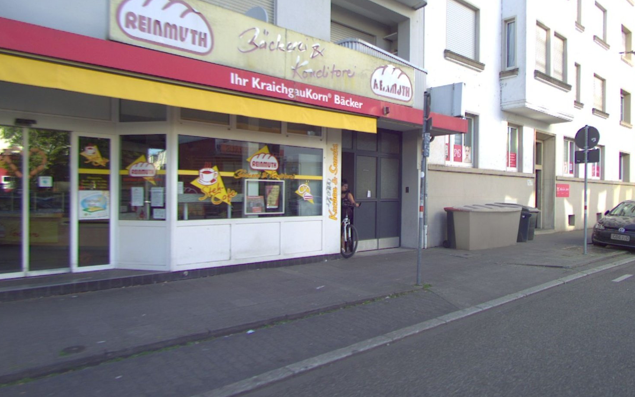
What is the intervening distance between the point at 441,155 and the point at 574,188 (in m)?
9.27

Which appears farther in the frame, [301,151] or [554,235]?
[554,235]

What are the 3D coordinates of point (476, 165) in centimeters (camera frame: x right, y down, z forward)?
(472, -96, 1263)

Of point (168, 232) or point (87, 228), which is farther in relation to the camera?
point (87, 228)

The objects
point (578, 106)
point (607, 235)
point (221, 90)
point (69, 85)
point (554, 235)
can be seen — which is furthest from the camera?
point (578, 106)

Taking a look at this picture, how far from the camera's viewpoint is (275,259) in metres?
8.28

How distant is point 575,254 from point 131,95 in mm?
9861

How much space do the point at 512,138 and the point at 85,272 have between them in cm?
1388

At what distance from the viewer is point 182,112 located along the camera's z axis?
7.64 meters

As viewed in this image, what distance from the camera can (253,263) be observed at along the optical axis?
7979 millimetres

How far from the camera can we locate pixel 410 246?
11.1m

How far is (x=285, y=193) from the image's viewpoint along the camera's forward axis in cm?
924

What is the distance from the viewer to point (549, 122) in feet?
52.0

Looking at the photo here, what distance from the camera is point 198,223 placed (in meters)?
7.32

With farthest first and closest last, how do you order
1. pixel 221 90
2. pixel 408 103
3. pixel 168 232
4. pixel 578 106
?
pixel 578 106
pixel 408 103
pixel 168 232
pixel 221 90

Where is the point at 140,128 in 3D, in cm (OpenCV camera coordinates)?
(-290, -110, 712)

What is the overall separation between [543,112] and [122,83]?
13861mm

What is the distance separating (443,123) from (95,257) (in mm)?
7508

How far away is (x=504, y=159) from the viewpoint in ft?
45.4

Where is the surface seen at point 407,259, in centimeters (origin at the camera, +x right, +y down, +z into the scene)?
(192, 126, 909)

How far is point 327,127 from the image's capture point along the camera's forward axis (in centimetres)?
904

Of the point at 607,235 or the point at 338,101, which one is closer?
the point at 338,101

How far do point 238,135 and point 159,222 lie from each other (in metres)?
1.98
